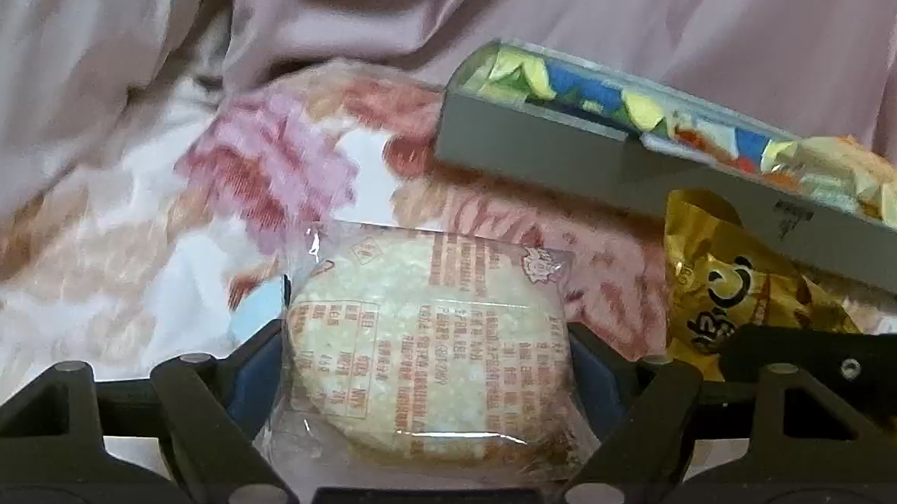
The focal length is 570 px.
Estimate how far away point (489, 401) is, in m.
0.114
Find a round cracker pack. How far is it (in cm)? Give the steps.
Location: (427, 344)
Edges: (289, 334), (568, 357)
Size in the image = √((568 - 289)² + (357 - 334)²) = 280 px
True size ≈ 6.4 cm
Depth = focal length × true size / size in the image = 570 × 6.4 / 280 = 13.0 cm
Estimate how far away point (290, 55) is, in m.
0.391
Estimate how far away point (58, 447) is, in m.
0.061
